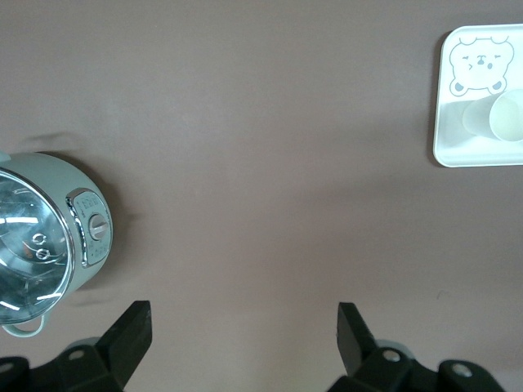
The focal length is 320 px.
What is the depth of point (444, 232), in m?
0.576
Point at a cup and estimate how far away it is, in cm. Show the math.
Position in the image: (494, 116)
Opposite edges: (492, 95), (492, 138)
Apparent size = 138 - 95 = 43 px
Physical size ≈ 6.5 cm
Distance = focal length * physical size / apparent size = 320 * 6.5 / 43 = 48.4 cm
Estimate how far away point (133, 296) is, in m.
0.604
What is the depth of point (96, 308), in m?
0.610
